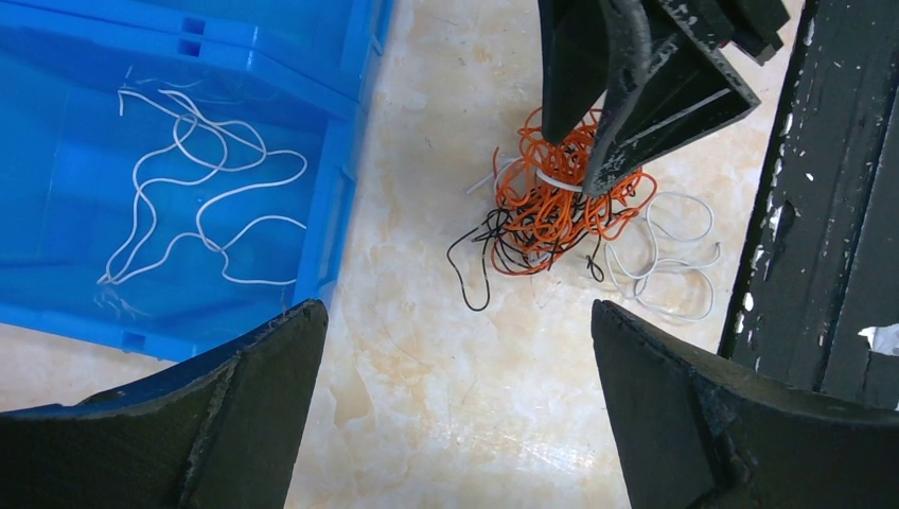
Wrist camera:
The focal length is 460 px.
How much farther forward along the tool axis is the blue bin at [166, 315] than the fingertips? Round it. 5 centimetres
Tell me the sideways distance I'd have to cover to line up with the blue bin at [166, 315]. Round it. 16 centimetres to the left
